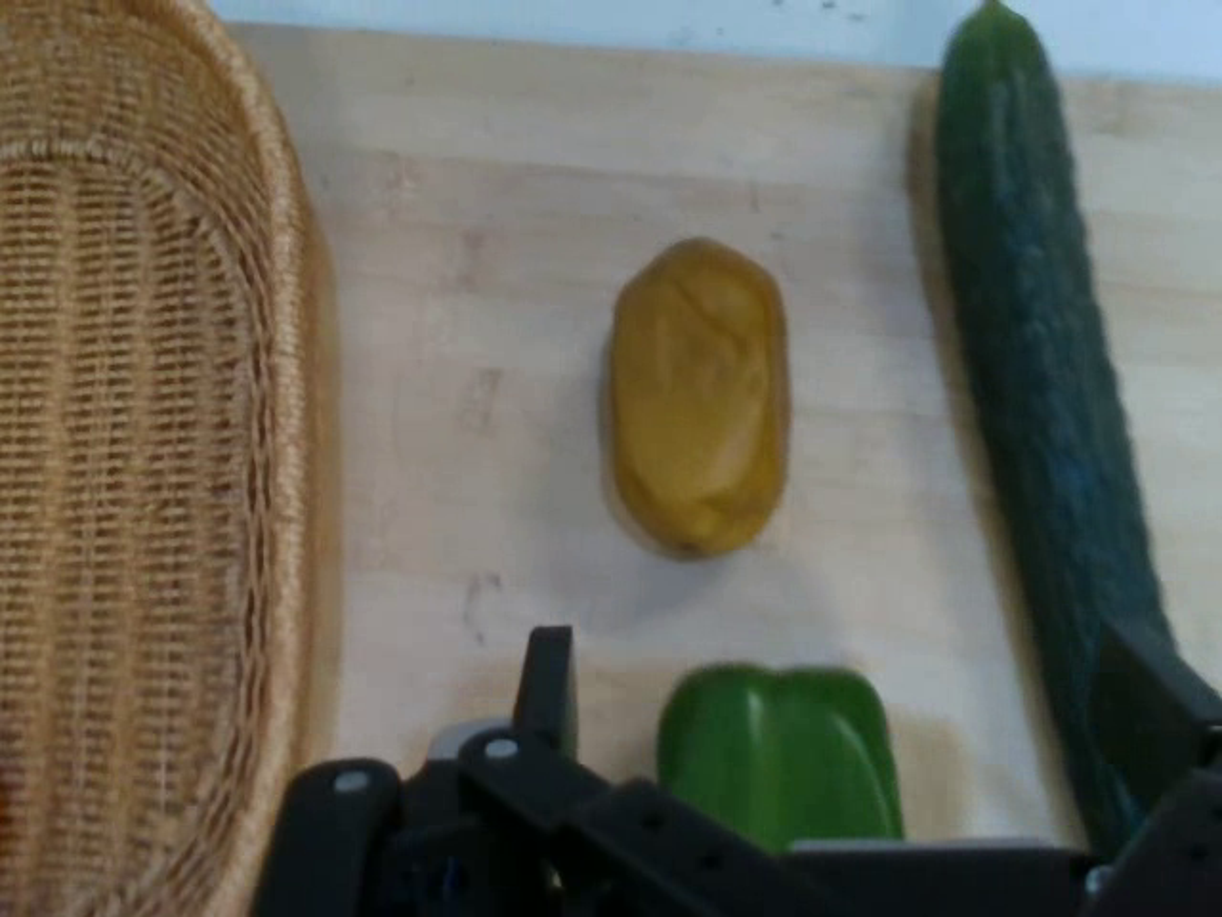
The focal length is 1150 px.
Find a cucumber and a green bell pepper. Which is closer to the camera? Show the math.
Cucumber: at (1041, 383), depth ~ 32.3 cm
Green bell pepper: at (779, 751), depth ~ 28.3 cm
Depths: 28.3 < 32.3
Closer to the camera: green bell pepper
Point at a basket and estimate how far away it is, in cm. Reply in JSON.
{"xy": [136, 478], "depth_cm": 37.1}
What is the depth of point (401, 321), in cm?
38.7
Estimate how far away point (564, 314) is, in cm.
38.0
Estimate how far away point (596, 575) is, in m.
0.357
